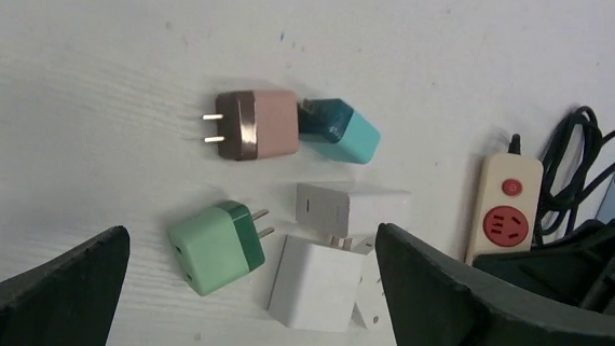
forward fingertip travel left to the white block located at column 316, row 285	4.0 cm
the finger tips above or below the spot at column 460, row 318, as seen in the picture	above
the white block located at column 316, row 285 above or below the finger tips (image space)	below
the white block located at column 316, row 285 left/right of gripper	right
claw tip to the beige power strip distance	32.8 cm
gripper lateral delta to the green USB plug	2.5 cm to the left
